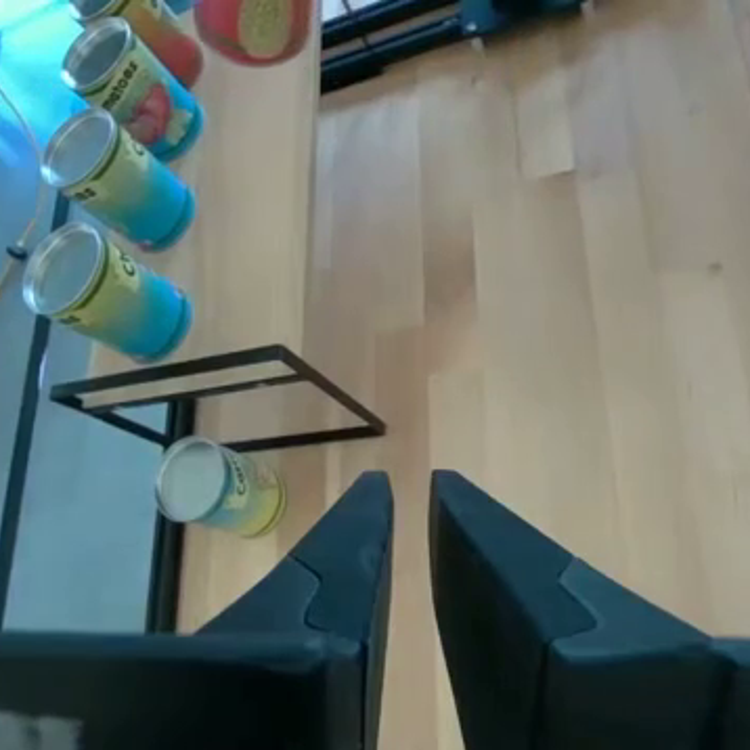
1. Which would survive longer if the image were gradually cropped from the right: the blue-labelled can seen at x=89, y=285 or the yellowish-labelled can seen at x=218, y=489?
The blue-labelled can
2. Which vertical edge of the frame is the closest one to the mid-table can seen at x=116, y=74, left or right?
Left
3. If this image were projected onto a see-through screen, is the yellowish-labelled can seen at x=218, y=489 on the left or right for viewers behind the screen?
Right
